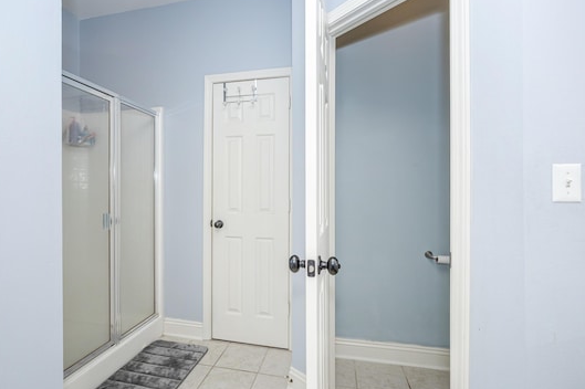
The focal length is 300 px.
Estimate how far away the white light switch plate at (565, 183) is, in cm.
86.2
